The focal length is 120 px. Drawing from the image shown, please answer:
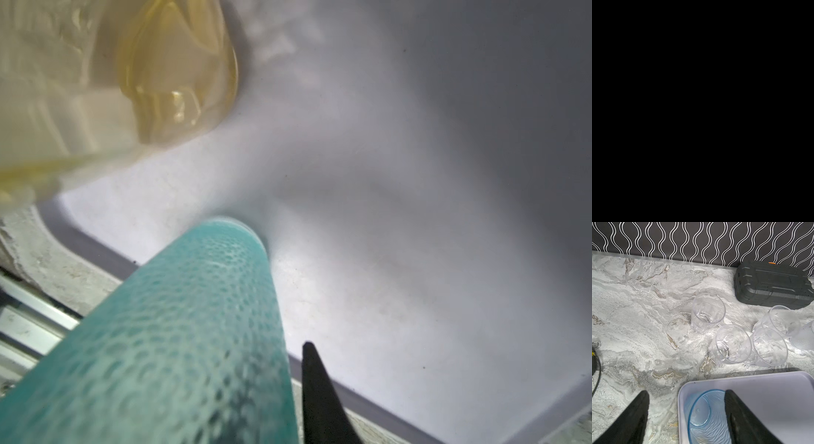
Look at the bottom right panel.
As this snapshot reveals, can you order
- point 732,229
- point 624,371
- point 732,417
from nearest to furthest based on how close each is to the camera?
point 732,417 → point 624,371 → point 732,229

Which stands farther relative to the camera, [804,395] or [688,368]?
[804,395]

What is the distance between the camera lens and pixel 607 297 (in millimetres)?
336

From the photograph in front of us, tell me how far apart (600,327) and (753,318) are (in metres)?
0.464

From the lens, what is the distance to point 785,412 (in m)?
0.346

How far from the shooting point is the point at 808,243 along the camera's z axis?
49.5 centimetres

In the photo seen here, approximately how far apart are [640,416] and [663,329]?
0.931 feet

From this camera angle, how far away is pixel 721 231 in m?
0.419

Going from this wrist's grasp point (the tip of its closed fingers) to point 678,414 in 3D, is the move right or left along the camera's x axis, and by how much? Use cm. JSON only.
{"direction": "left", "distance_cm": 4.5}

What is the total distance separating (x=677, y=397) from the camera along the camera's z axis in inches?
11.49

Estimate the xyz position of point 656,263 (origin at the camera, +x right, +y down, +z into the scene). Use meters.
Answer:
(-0.168, -0.237, 0.426)

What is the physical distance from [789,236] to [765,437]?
1.990 feet

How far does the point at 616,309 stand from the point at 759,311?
0.462 metres

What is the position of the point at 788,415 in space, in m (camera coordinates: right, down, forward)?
(0.208, 0.189, 0.345)

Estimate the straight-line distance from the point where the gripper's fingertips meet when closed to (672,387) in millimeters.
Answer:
226

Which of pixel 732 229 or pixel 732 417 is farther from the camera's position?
pixel 732 229

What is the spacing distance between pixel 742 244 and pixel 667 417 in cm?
56.5

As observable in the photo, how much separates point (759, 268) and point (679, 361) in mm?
383

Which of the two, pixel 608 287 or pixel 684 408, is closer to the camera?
pixel 684 408

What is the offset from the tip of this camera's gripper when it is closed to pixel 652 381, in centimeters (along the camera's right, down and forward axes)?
(-11.0, 6.4, 19.5)

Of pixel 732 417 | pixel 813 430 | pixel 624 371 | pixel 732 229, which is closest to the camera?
pixel 732 417

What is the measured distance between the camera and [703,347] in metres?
0.359

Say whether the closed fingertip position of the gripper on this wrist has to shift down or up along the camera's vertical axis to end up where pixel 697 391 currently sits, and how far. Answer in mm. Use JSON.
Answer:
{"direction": "down", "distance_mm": 85}

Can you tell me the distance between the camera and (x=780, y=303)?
0.445m

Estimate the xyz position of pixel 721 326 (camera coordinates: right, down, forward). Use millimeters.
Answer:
(56, -21, 400)

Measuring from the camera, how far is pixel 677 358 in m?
0.327

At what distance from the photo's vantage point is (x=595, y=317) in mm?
307
